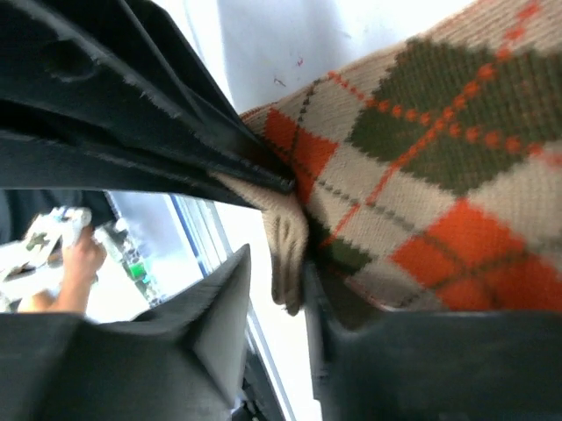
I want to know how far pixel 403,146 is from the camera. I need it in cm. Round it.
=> 8
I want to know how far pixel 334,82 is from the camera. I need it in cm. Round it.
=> 10
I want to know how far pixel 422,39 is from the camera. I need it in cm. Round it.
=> 7
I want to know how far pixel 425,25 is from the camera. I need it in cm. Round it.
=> 8
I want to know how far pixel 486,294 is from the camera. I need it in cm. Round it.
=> 8
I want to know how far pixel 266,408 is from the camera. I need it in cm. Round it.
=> 32
